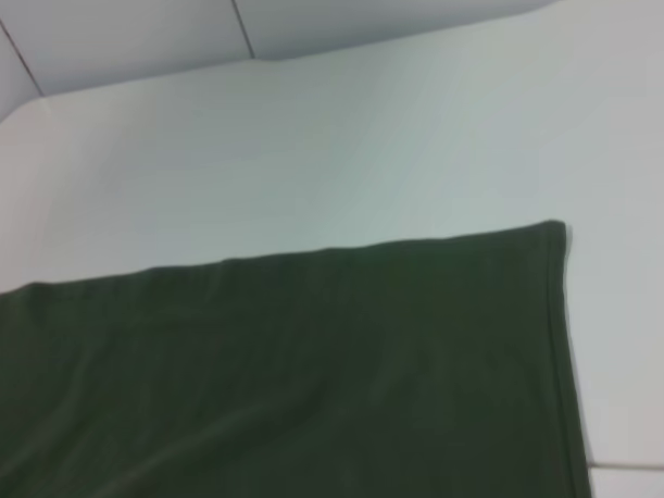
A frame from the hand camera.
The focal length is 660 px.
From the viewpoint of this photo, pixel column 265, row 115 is 75.2 cm away.
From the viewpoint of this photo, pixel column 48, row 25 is 94.3 cm away.
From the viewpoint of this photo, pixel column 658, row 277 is 40.2 cm away.
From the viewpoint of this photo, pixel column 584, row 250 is 43.8 cm away.
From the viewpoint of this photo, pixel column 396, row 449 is 35.7 cm away.
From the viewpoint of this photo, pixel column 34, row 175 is 79.5 cm away.
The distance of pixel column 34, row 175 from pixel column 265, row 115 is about 29.0 cm.
